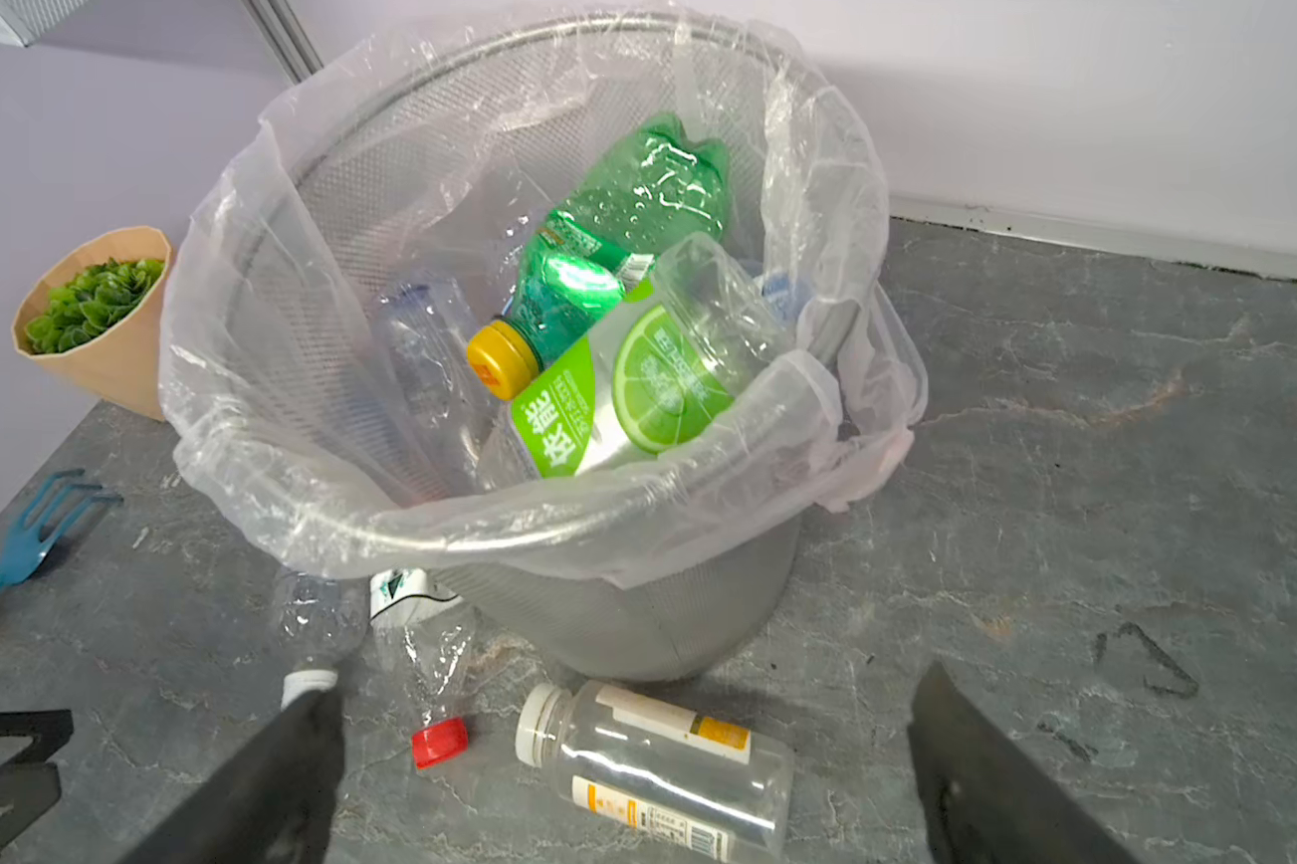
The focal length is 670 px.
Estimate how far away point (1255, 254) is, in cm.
51.5
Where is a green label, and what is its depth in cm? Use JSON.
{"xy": [551, 410], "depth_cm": 24.6}
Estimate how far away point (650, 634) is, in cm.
33.3
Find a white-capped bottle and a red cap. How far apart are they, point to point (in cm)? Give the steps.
White-capped bottle: at (671, 771), depth: about 34.6 cm
Red cap: at (439, 743), depth: about 39.7 cm
Difference across the image: about 13.5 cm
Depth difference = 39.7 - 34.6 = 5.1 cm
Distance = sqrt(difference across the image^2 + depth difference^2) = sqrt(13.5^2 + 5.1^2) = 14.4 cm
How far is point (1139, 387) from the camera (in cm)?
46.6
